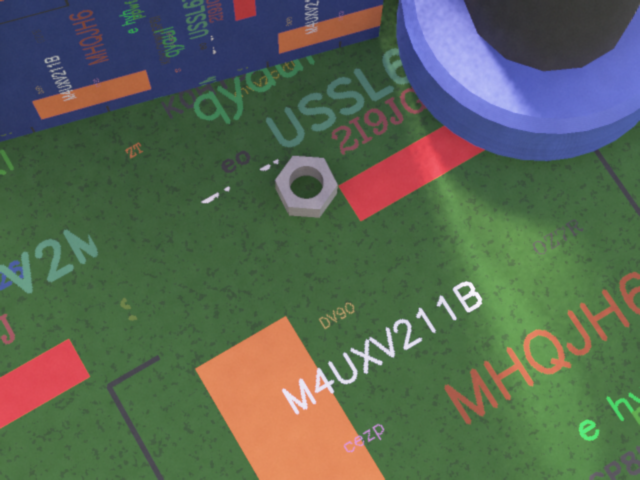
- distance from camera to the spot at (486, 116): 44.0 centimeters
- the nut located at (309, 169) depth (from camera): 46.0 centimeters
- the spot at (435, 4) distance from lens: 44.8 centimeters
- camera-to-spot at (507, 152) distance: 46.2 centimeters
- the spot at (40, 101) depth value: 44.7 centimeters
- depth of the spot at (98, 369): 44.6 centimeters
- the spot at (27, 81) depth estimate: 42.9 centimeters
